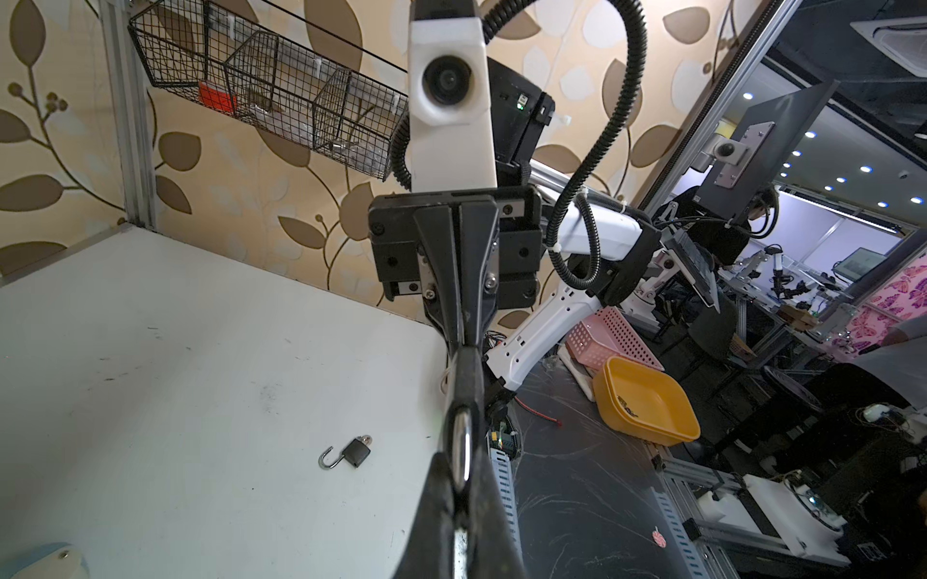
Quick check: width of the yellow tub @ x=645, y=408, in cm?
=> ~25.7 centimetres
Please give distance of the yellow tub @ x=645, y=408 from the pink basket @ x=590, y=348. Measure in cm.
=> ~19.5 centimetres
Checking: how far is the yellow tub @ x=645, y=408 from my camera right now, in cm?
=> ~83.7 centimetres
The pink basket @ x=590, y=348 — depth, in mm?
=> ~865 millimetres
